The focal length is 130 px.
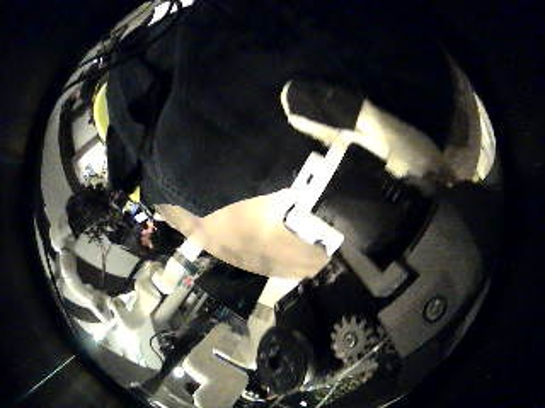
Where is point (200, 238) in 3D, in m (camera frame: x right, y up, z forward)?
(-0.197, -0.111, 0.337)

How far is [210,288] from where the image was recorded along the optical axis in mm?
475

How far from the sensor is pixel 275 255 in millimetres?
178

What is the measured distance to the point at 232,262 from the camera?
1.109ft

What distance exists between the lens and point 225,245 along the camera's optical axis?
25.4cm

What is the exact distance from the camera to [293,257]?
0.158 metres

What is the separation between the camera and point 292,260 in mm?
166

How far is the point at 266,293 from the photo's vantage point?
330 mm

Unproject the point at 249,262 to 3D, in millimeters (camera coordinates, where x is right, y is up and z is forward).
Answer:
(-40, -133, 258)

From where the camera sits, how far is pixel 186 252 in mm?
501

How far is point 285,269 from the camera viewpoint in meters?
0.196
